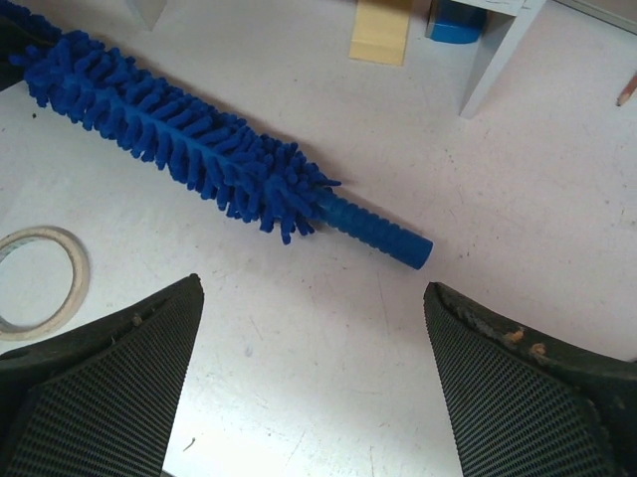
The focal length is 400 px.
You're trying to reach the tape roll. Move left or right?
Left.
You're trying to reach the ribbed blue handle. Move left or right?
Right.
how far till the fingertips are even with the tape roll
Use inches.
3.8 inches.
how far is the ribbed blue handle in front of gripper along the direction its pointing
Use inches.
4.1 inches.
